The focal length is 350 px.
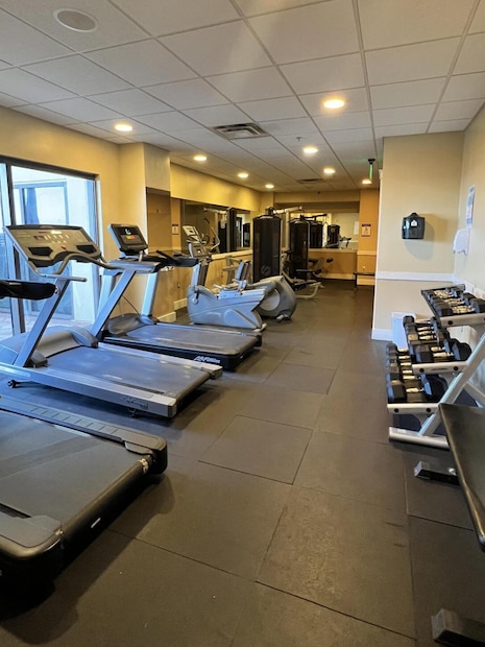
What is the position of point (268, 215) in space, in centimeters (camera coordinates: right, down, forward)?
(60, -246, 755)

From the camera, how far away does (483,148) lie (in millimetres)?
3012

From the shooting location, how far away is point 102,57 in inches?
94.1

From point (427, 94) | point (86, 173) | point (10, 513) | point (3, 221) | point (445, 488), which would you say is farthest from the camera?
point (86, 173)

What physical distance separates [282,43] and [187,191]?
4.96m

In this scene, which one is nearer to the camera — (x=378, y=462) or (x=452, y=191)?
(x=378, y=462)

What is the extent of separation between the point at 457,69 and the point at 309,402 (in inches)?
116

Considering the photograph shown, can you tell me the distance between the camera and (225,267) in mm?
7895

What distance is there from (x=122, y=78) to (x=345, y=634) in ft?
12.2

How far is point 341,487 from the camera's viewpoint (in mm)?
2150

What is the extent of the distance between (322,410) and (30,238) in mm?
2851

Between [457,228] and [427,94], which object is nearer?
[427,94]

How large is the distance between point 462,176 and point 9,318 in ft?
21.1

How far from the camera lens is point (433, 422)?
8.17 feet

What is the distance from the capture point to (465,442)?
1.61m

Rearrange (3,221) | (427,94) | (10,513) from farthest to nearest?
(3,221) → (427,94) → (10,513)

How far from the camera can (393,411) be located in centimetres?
265

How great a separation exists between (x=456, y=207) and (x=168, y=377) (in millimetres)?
3892

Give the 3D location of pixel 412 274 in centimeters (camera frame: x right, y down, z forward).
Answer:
(225, -67, 445)

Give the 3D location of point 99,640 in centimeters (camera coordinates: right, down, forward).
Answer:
(-51, 112, 145)

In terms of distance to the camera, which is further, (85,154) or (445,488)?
(85,154)

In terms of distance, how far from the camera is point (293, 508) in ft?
6.60

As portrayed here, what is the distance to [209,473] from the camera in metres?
2.29
